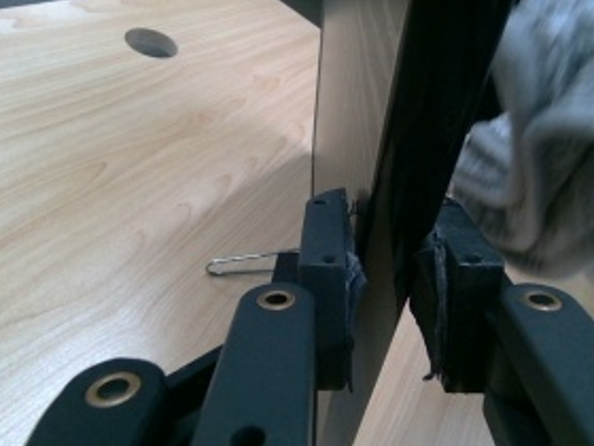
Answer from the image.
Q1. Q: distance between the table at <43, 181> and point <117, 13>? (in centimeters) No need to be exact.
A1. roughly 24 cm

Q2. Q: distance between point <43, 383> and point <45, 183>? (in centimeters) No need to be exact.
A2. roughly 14 cm

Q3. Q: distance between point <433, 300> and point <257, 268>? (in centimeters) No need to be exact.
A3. roughly 25 cm

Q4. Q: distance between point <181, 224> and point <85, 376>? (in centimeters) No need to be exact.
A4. roughly 27 cm

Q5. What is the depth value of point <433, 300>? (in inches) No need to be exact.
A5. roughly 3 in

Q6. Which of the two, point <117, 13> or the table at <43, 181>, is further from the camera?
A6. point <117, 13>

